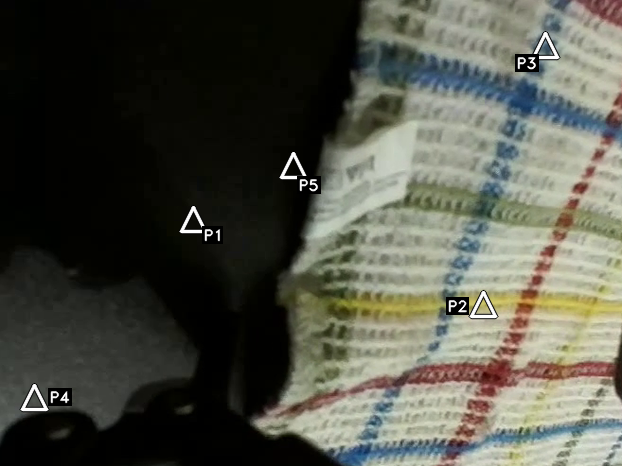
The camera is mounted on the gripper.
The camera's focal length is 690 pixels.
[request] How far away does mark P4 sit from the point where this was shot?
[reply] 139 millimeters
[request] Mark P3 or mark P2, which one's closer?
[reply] mark P3
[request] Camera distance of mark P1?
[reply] 144 millimeters
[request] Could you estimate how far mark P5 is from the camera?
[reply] 153 millimeters
